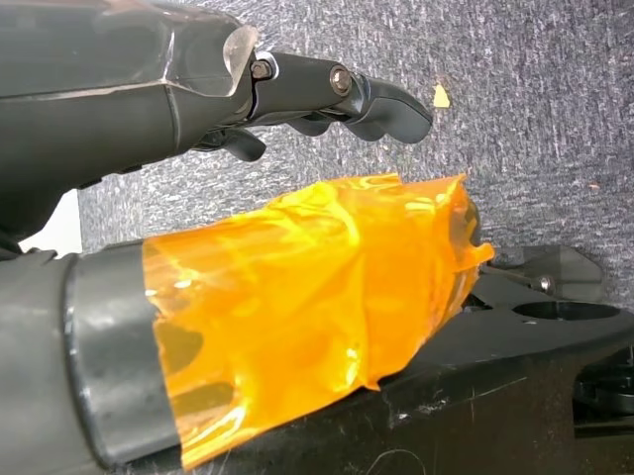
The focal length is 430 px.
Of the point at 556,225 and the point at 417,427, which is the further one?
the point at 556,225

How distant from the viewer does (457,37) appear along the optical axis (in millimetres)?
475

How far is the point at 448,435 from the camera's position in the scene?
11.4 centimetres

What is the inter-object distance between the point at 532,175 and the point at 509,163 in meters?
0.026

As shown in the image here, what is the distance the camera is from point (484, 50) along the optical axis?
18.15 inches

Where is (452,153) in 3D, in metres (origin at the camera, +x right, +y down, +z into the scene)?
(0.153, -0.095, 0.485)

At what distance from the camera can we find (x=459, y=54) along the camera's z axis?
0.475 m

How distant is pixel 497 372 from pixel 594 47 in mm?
422

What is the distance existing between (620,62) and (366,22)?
0.918 feet

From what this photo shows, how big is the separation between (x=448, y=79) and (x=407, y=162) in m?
0.102

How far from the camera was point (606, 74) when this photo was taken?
407 millimetres

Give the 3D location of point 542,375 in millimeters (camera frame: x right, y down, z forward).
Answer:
(70, 43, 134)

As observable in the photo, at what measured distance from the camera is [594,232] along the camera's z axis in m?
0.416

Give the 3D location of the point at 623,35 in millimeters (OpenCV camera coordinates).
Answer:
(287, -190, 399)

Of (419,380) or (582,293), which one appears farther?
(582,293)

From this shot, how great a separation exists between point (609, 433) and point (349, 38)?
51.5 centimetres

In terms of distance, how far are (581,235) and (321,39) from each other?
39.4 centimetres

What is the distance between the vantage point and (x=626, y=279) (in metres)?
0.404

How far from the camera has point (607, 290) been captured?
1.352ft

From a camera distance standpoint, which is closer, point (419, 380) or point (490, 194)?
point (419, 380)

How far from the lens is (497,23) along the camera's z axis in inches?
17.84
